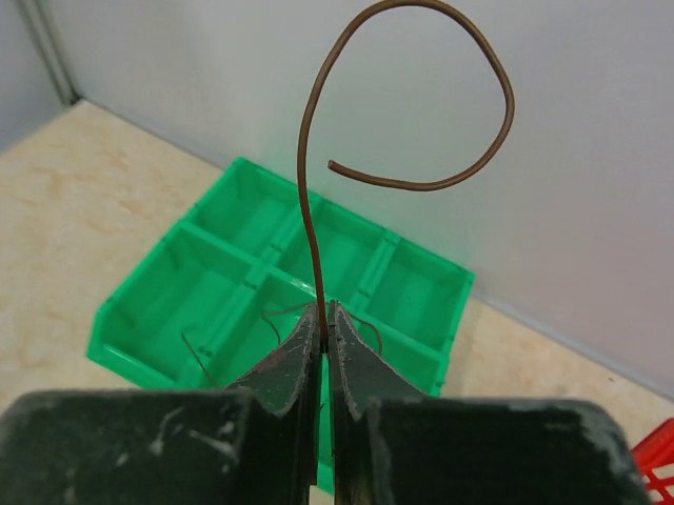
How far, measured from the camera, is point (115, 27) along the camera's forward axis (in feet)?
1.824

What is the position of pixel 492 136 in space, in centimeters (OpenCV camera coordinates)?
(16.6, -12.8, 43.8)

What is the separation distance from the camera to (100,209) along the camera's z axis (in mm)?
579

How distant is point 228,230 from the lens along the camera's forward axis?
595mm

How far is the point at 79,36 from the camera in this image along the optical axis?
0.598 metres

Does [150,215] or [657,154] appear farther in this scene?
[150,215]

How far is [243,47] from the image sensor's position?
1.612ft

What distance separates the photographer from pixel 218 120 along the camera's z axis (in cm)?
60.0

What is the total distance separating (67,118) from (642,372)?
966 millimetres

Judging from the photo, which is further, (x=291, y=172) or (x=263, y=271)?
(x=291, y=172)

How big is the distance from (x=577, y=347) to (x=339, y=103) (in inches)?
19.40

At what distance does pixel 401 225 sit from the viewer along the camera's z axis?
1.945ft

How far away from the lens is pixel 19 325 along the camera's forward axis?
1.564 feet

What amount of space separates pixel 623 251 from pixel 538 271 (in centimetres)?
10.2

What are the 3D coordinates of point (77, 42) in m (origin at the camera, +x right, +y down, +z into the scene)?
(-0.387, -0.319, 0.608)

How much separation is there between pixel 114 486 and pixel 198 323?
51.6 centimetres

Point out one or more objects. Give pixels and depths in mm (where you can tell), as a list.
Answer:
- single brown wire [510, 97]
- green tray [253, 274]: 479 mm

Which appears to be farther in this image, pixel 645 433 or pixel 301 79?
pixel 645 433
